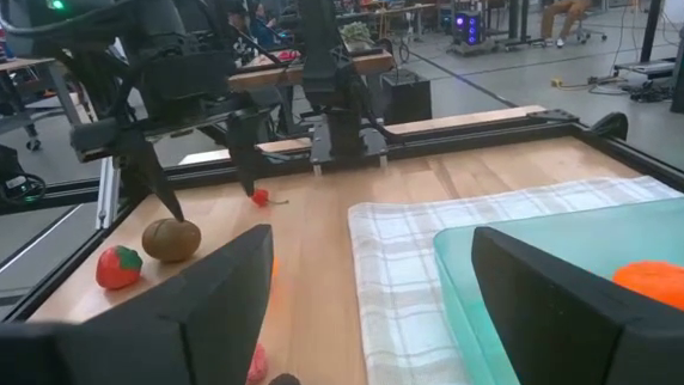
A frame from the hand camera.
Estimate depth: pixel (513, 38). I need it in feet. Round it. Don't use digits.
Sixteen feet.

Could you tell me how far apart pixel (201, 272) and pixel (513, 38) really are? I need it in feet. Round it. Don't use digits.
Nineteen feet.

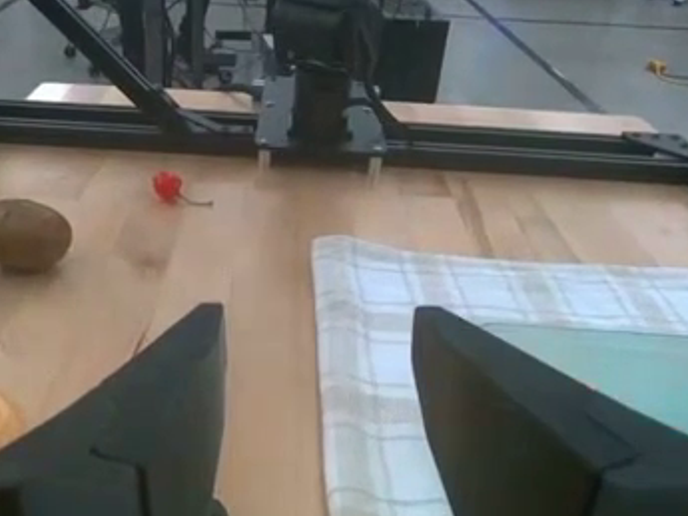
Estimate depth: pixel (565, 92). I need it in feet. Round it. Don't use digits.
Eleven feet.

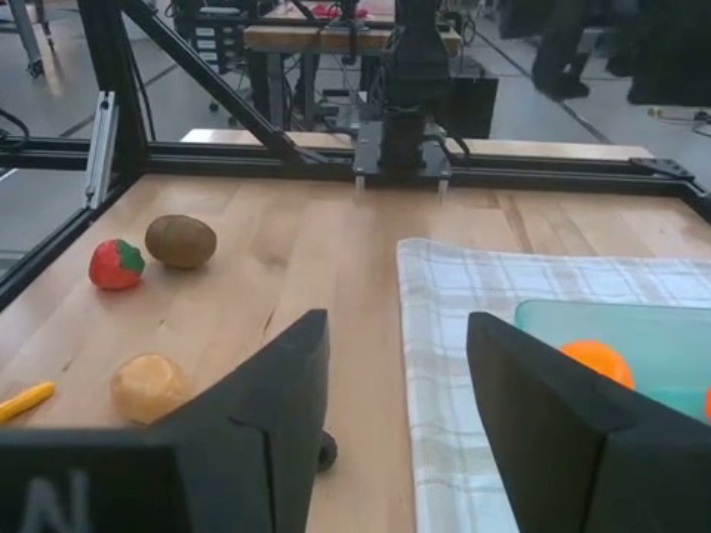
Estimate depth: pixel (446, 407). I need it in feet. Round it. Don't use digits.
One foot.

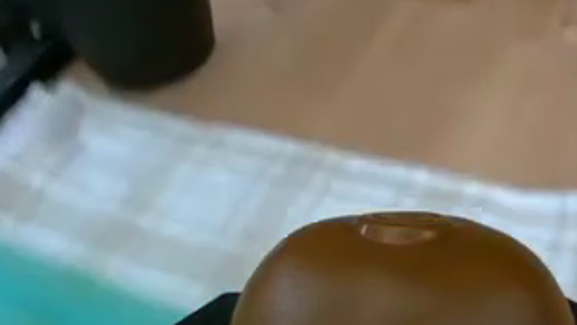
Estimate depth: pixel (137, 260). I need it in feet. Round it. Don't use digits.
One foot.

